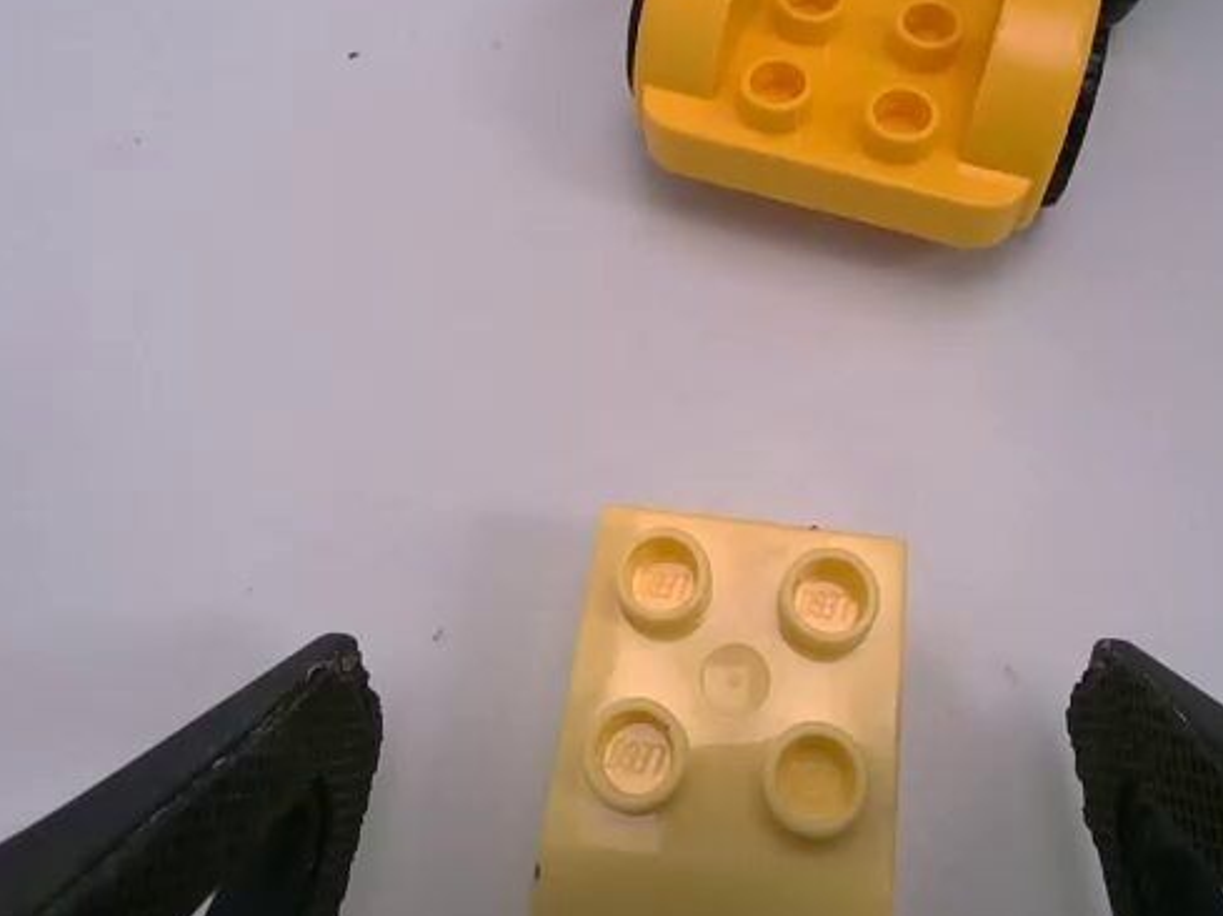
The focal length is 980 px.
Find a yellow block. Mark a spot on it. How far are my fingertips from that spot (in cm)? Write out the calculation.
Where the fingertips would meet: pixel (719, 694), depth ≈ 9.5 cm
Yellow block: pixel (724, 792), depth ≈ 8.7 cm
Ahead = object depth − fingertip depth = 8.7 − 9.5 = -0.8 cm
Right of the fingertips ≈ 0.0 cm
Down from the fingertips ≈ 0.6 cm
Straight-line distance = √(ahead² + right² + down²) = √((-0.8)² + 0.0² + 0.6²) = 1.0 cm
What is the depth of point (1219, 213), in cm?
14.1
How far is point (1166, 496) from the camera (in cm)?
12.1
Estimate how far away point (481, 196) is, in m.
0.144
